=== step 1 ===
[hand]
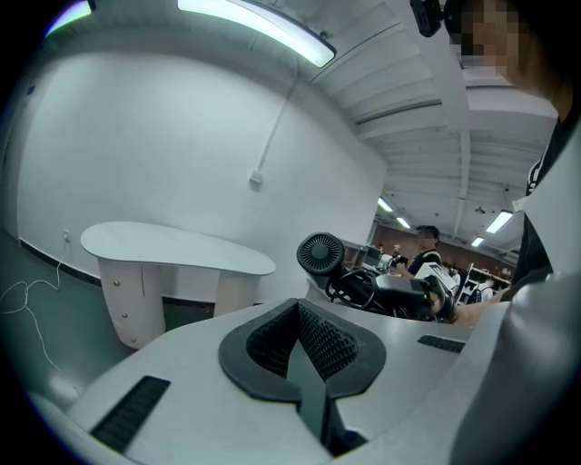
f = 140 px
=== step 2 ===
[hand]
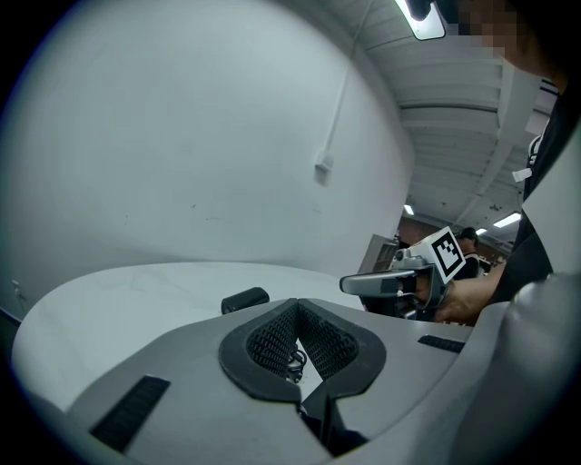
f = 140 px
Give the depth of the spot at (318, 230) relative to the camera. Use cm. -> about 83.2 cm
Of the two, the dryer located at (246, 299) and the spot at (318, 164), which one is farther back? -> the spot at (318, 164)
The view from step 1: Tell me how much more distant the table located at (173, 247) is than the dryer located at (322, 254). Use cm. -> about 41.2 cm
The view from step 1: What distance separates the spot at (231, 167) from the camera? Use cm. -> about 99.6 cm
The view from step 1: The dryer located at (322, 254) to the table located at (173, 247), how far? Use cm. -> about 82.4 cm
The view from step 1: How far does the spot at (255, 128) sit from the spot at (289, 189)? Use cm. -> about 63.0 cm
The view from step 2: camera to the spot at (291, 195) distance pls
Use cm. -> about 64.9 cm
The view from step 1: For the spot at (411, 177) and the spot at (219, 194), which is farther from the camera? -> the spot at (411, 177)
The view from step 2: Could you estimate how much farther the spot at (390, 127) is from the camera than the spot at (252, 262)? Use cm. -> about 36.9 cm
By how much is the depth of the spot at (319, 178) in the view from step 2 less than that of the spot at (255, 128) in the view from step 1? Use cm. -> 28.5 cm
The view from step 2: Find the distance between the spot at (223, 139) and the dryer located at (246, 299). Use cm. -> about 53.0 cm
